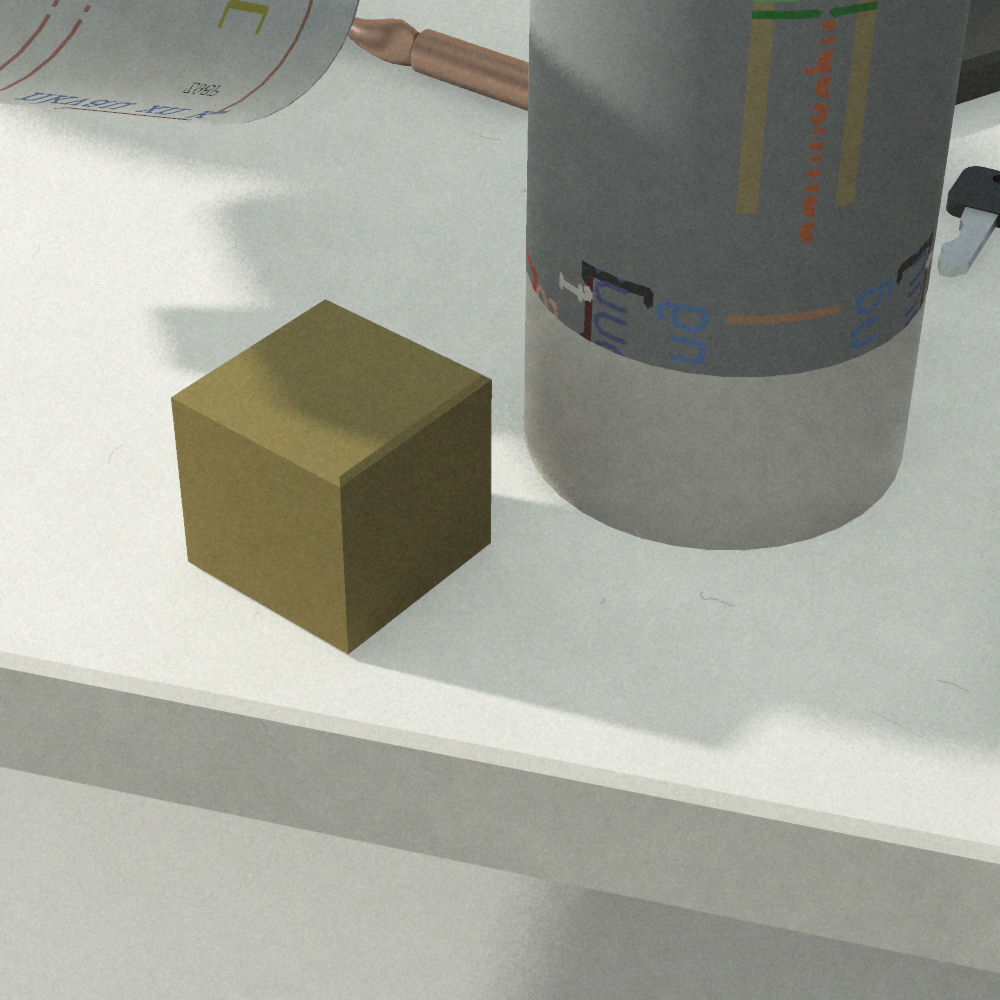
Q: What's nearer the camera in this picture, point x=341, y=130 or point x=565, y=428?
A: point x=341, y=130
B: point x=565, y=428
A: B
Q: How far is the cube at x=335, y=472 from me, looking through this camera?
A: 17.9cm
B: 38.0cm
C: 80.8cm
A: B
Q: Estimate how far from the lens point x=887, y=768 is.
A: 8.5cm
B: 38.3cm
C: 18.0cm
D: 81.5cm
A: B
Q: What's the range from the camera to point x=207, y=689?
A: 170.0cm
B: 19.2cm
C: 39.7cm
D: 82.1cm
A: C
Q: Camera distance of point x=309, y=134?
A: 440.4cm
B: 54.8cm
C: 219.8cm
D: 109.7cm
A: B
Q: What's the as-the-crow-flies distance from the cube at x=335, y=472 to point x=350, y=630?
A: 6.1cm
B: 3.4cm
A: B
